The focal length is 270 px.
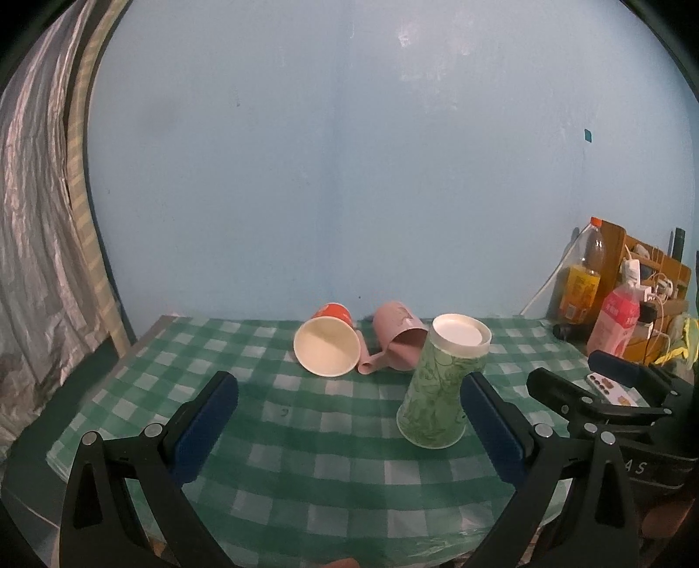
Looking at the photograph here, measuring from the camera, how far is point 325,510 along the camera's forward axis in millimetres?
181

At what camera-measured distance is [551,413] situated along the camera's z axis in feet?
0.89

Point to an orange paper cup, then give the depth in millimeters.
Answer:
(328,343), 377 millimeters

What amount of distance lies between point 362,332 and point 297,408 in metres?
0.20

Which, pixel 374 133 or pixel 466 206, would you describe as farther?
pixel 466 206

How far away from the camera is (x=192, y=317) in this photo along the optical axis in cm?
47.0

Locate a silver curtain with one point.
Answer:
(35,245)

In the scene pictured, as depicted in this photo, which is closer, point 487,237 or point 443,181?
point 443,181

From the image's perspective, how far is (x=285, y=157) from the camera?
38.3 centimetres

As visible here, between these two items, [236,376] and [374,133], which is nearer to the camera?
[236,376]

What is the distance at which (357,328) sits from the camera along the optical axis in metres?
0.48

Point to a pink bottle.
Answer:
(616, 321)

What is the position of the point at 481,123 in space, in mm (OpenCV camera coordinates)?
(239, -304, 363)

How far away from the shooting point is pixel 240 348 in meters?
0.40

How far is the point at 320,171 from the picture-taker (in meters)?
0.40

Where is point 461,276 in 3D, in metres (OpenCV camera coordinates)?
(0.220, -0.035, 0.484)

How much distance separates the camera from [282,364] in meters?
0.38

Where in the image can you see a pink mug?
(400, 334)

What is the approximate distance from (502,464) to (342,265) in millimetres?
418

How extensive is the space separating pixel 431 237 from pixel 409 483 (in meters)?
0.38

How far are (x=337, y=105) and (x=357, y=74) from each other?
67 millimetres

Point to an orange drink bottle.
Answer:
(581, 280)

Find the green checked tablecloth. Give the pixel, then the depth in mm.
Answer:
(306, 420), 284 mm
